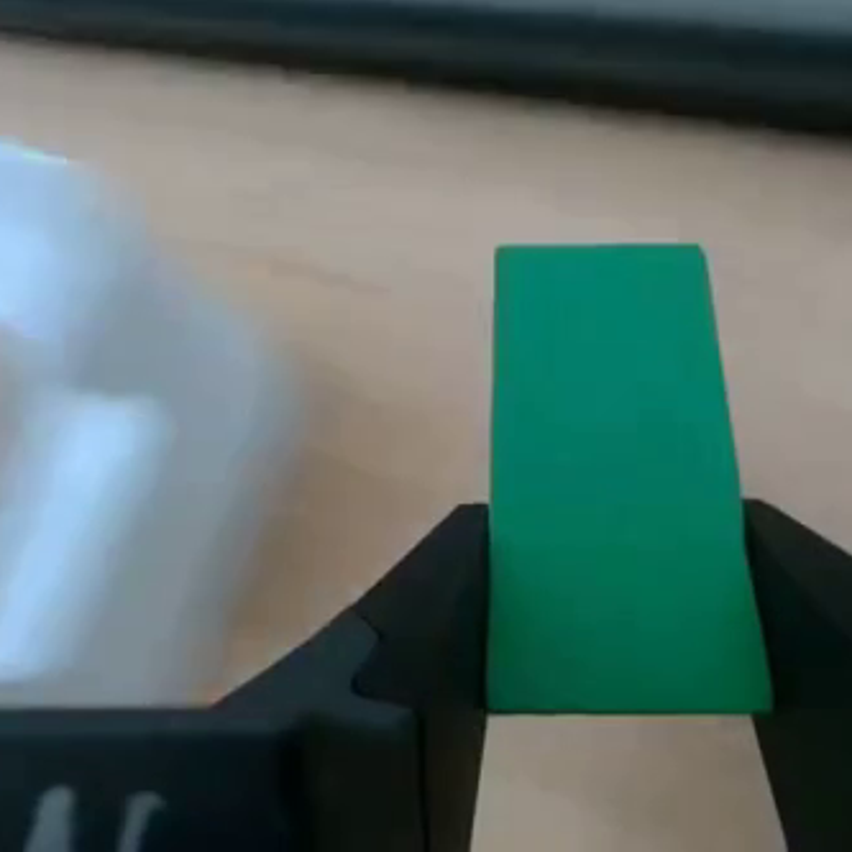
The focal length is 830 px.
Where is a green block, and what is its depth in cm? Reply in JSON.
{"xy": [625, 635], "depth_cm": 8.8}
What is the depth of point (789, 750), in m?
0.081
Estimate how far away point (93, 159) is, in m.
0.280
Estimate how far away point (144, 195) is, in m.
0.265
